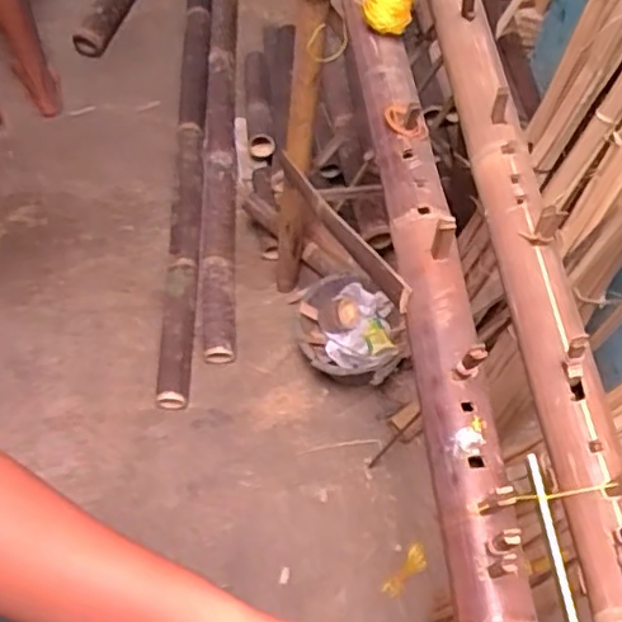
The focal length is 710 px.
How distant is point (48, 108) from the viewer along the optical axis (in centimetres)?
189.8

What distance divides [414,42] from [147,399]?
925 mm

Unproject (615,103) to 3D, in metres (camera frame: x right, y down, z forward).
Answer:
(0.443, -0.301, 1.024)

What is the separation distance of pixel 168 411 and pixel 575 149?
998 mm

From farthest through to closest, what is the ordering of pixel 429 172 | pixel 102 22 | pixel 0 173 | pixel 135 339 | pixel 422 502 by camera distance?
pixel 102 22 > pixel 0 173 > pixel 135 339 > pixel 422 502 > pixel 429 172

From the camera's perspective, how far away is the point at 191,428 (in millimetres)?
1571

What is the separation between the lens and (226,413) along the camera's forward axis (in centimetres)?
158.7

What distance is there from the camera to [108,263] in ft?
5.828

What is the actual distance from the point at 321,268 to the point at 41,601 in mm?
1317

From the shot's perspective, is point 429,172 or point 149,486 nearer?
point 429,172

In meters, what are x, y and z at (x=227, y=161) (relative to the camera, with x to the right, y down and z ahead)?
(-0.212, -0.383, 1.867)

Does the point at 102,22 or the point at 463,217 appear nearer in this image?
the point at 463,217

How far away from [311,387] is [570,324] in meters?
0.954

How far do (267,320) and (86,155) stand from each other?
659 mm

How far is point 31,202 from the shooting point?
1.815 meters

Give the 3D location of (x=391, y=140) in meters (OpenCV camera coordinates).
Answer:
(0.094, -0.197, 0.826)

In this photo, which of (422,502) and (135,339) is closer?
(422,502)

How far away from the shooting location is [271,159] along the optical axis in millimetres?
1816

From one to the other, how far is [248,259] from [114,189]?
39.1cm

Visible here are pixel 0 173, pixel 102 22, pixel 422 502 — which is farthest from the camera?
pixel 102 22

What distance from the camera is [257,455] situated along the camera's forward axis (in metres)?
1.545

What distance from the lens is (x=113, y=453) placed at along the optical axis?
1542 millimetres

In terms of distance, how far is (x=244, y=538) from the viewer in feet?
4.825
